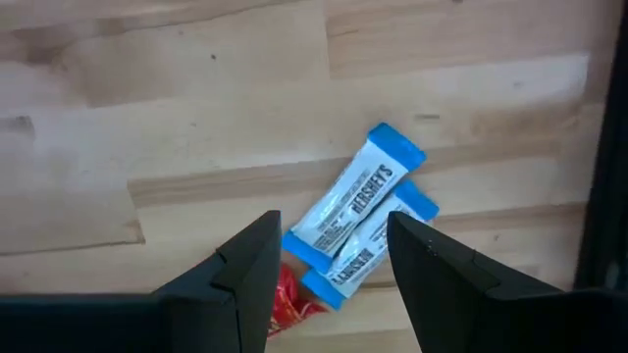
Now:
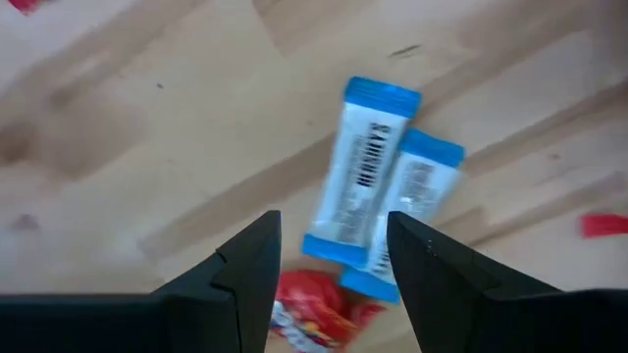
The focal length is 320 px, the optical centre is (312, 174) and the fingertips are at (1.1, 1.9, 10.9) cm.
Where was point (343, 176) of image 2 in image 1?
[341, 196]
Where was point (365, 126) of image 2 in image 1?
[375, 165]
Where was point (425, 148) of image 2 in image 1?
[411, 198]
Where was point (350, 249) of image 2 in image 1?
[321, 256]
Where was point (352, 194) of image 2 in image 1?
[341, 213]
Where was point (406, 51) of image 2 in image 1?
[428, 117]
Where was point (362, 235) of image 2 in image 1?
[335, 248]
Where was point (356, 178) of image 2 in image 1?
[349, 202]
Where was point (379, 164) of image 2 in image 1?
[371, 197]
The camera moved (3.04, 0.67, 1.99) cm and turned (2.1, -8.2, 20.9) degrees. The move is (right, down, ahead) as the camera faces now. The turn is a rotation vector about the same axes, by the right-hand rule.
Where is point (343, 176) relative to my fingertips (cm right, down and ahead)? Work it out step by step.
Match in image 1: (341, 196)
Lens distortion: small
With the camera's turn undone = (341, 196) rotated by (-2.1, 8.2, -20.9) degrees = (396, 188)
Disparity in x = 396 - 343 = 53 px
Pixels from centre = 396 - 312 = 84 px
Depth = (focal length * move right - pixels from centre * move ahead) / disparity = (320 * 3.04 - 84 * 1.99) / 53 = (972.8 - 167.16) / 53 = 805.64 / 53 = 15.2 cm
Right of the camera = (x - centre x) * depth / focal length = (343 - 312) * 15.2 / 320 = 1.5 cm
Down from the camera = (y - centre y) * depth / focal length = (176 - 174) * 15.2 / 320 = 0.1 cm
From the fingertips = (right, down, depth) - fingertips = (1.5, 0.1, 15.2) - (1.1, 1.9, 10.9) = (0.4, -1.8, 4.3) cm
Between the fingers? no
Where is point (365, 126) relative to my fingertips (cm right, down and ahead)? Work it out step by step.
Match in image 1: (375, 165)
Lens distortion: small
With the camera's turn undone = (375, 165) rotated by (-2.1, 8.2, -20.9) degrees = (417, 145)
Disparity in x = 417 - 365 = 52 px
Pixels from centre = 417 - 312 = 105 px
Depth = (focal length * move right - pixels from centre * move ahead) / disparity = (320 * 3.04 - 105 * 1.99) / 52 = (972.8 - 208.95) / 52 = 763.85 / 52 = 14.7 cm
Right of the camera = (x - centre x) * depth / focal length = (365 - 312) * 14.7 / 320 = 2.4 cm
Down from the camera = (y - centre y) * depth / focal length = (126 - 174) * 14.7 / 320 = -2.2 cm
From the fingertips = (right, down, depth) - fingertips = (2.4, -2.2, 14.7) - (1.1, 1.9, 10.9) = (1.3, -4.1, 3.8) cm
Between the fingers? no
